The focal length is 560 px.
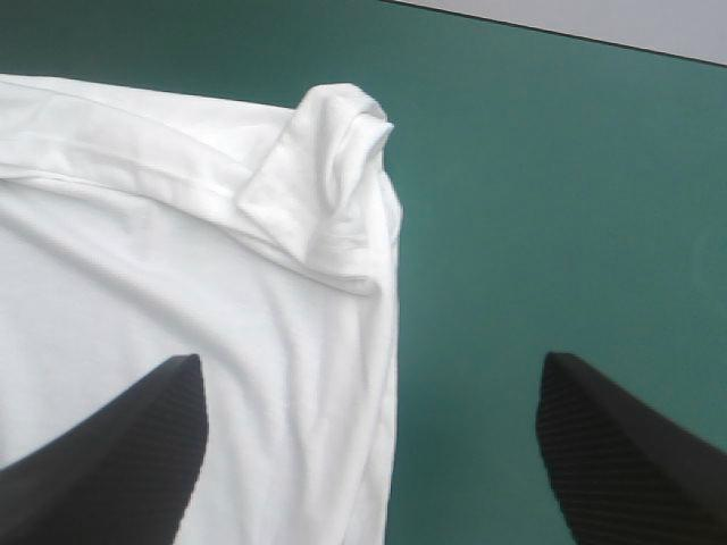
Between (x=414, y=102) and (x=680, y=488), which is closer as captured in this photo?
(x=680, y=488)

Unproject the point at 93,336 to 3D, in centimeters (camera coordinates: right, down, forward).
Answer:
(-15.7, 5.3, 33.1)

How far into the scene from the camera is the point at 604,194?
34.1 centimetres

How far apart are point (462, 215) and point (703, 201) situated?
0.142m

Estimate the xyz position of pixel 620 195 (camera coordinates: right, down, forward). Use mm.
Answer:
(156, -30, 340)

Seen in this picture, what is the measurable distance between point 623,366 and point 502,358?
0.215 feet

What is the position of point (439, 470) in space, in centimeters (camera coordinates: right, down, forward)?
(4.1, 12.1, 30.5)

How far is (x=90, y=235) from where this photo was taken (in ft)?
1.140

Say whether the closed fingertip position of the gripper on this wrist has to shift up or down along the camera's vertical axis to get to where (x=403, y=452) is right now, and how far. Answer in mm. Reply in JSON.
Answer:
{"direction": "down", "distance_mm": 81}

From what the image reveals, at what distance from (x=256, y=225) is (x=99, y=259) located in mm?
97

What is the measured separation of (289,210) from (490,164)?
128 mm

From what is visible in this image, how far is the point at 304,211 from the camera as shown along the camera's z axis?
34.2 cm

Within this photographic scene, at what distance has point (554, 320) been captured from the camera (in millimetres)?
322

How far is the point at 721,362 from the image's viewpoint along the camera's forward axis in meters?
0.312

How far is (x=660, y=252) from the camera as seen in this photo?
1.083ft

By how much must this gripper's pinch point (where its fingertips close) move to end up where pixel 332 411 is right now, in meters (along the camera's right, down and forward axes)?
(-0.018, 0.060, 0.191)

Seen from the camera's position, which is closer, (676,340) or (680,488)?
(680,488)

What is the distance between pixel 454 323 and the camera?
32.4 centimetres

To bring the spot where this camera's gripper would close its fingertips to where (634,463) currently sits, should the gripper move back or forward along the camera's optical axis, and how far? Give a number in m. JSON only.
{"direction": "back", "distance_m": 0.039}

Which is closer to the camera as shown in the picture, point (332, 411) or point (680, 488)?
point (680, 488)

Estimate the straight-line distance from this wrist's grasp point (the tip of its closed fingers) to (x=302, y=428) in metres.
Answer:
0.203

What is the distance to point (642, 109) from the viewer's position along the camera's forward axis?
355 mm

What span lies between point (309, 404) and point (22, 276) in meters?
0.191

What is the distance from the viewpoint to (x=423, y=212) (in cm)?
34.3

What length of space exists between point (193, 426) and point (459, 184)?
262mm
